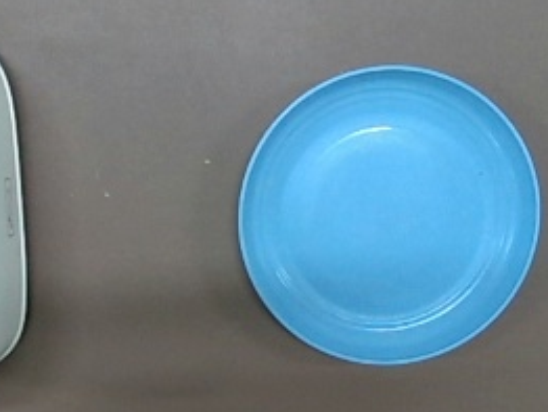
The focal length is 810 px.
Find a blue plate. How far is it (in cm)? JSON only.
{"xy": [387, 210], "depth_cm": 55.0}
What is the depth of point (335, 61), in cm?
54.2
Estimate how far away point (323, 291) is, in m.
0.56
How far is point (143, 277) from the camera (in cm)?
56.7
